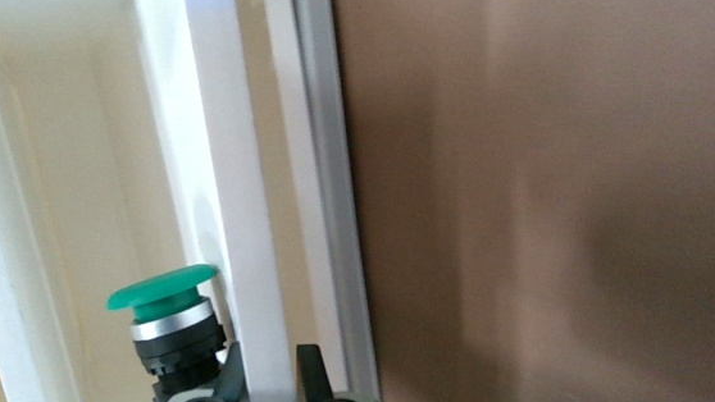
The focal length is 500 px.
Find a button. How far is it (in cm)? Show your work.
Location: (164, 296)
Edges: (157, 275), (171, 313)
Span in the image = √((171 - 157)² + (313 - 275)²) = 40 px
True span ≈ 1.3 cm
Distance from the camera = focal length · true span / span in the image = 500 · 1.3 / 40 = 16.2 cm
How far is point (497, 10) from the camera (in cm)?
14.3
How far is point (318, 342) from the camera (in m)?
0.25
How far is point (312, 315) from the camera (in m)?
0.25
